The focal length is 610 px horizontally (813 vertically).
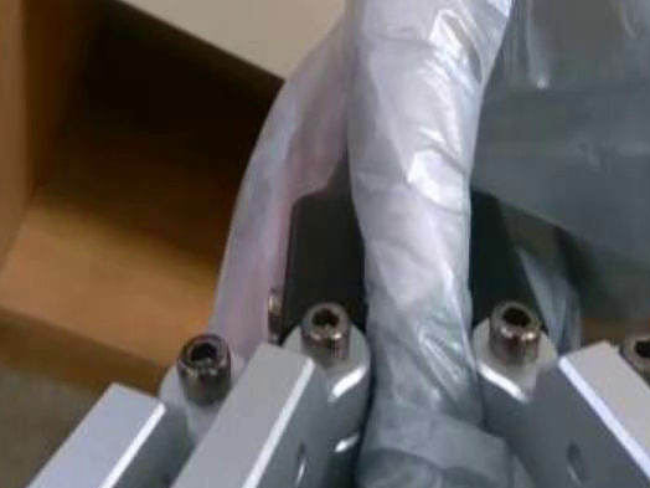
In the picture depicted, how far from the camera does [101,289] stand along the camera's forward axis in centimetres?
44.9

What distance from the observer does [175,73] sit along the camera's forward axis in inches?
24.26

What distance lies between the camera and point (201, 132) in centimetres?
58.6

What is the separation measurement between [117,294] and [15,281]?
0.069 m

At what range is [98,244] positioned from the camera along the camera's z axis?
0.468 m

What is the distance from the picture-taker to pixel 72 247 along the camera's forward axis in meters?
0.456

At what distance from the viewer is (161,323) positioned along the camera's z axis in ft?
1.502

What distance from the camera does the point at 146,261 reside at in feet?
1.574

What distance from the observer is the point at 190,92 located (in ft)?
2.006

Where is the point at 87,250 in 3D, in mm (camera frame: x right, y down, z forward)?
(-180, 3, 461)

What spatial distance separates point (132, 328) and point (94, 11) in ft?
0.712

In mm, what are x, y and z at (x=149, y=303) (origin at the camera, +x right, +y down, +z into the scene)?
(-132, 33, 461)

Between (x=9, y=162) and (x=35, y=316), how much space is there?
0.093 metres

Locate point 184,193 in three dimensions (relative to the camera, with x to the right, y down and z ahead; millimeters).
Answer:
(-125, -35, 535)

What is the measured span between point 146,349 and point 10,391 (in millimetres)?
104

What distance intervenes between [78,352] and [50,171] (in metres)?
0.117

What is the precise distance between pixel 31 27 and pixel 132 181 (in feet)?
0.658

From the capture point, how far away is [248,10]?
0.942 feet

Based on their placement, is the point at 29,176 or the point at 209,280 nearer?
the point at 29,176
